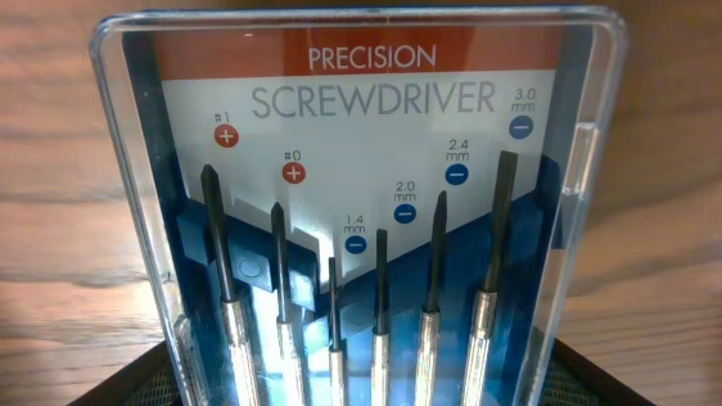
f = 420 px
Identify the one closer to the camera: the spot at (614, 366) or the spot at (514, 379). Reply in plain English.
The spot at (514, 379), I think.
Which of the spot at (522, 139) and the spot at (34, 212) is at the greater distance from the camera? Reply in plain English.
The spot at (34, 212) is the farther one.
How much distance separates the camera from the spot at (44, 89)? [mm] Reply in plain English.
94 mm from the camera.
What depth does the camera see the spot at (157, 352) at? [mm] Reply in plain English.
Estimated at 76 mm.
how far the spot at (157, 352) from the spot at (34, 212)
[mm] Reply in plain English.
Somewhere around 61 mm.
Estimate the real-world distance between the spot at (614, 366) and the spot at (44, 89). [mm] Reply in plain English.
My estimate is 183 mm.
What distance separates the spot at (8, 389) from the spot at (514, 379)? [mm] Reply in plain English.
Approximately 151 mm.
